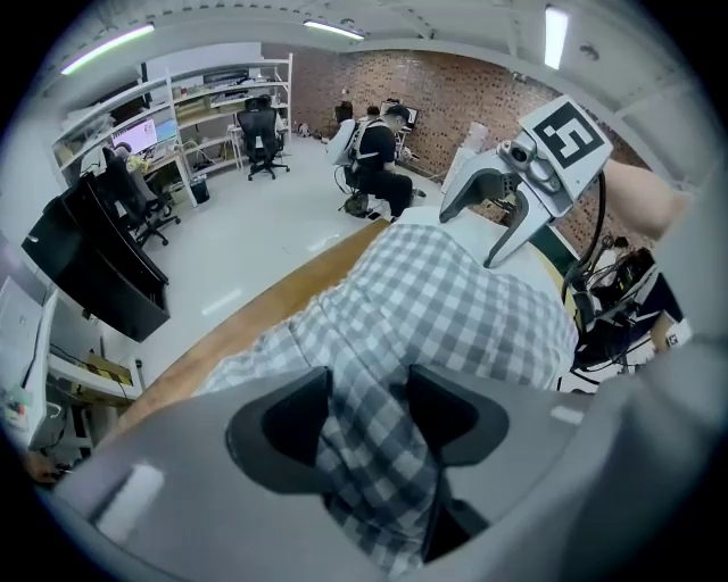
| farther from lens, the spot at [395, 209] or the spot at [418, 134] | spot at [418, 134] |
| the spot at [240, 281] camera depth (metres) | 1.07 |
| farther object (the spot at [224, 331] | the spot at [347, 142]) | spot at [347, 142] |
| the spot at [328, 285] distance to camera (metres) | 0.34 |
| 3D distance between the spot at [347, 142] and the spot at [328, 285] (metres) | 1.35 |
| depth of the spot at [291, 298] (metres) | 0.32 |
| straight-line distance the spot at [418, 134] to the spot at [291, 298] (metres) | 3.82 |
